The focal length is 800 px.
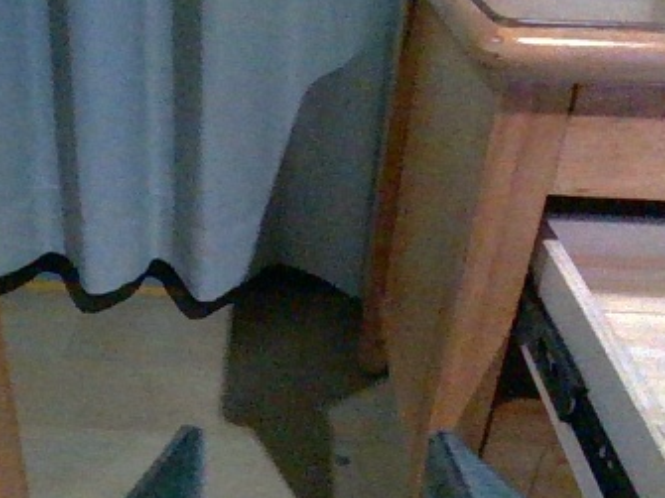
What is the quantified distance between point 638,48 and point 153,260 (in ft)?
2.62

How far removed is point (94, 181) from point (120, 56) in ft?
0.49

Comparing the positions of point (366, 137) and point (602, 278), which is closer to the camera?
point (602, 278)

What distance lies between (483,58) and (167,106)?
0.58 m

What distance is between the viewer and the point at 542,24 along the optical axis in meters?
0.40

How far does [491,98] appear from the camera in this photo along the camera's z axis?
0.42 meters

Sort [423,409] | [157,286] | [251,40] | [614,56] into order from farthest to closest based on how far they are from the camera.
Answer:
[157,286]
[251,40]
[423,409]
[614,56]

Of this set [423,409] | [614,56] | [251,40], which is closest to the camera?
[614,56]

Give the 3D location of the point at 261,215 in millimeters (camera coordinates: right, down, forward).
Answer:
(-89, -40, 973)

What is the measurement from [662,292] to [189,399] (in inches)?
22.77

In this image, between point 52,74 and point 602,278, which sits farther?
point 52,74

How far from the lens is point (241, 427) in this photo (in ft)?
2.73

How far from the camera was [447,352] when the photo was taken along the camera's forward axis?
1.604 ft

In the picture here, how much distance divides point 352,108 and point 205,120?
0.545ft

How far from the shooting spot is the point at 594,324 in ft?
1.25

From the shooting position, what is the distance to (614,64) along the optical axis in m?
0.40

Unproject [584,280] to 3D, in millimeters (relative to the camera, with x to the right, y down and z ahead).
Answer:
(125, 17, 413)

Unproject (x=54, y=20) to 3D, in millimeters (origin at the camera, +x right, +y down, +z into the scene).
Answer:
(-305, -250, 852)

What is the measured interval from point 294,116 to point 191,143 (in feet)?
0.41

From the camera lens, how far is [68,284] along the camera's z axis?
3.565 ft

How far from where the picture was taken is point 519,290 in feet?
1.53

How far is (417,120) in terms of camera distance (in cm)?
65.9
